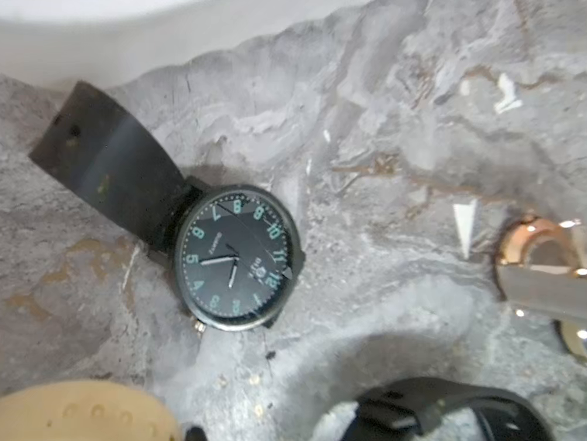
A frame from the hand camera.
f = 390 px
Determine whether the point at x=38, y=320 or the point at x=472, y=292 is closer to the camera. The point at x=38, y=320 is nearer the lens.
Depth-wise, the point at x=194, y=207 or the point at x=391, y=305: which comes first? The point at x=194, y=207 sits closer.
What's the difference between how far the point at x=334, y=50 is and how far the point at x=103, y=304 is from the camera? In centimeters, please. The point at x=334, y=50 sits 3.7 centimeters further back.
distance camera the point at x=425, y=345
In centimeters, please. It's about 15.7 centimeters away.
